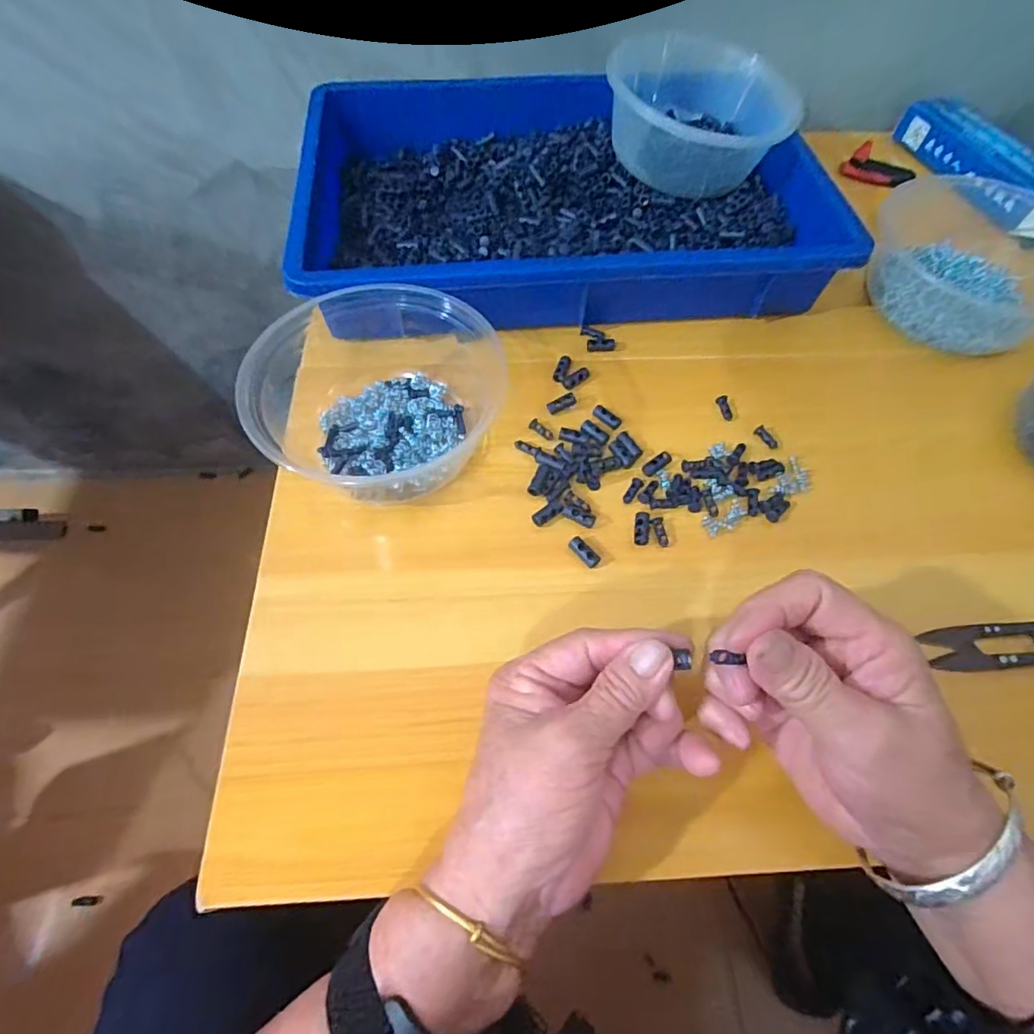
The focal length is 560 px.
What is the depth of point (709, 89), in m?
0.41
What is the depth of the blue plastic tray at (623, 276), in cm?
42.3
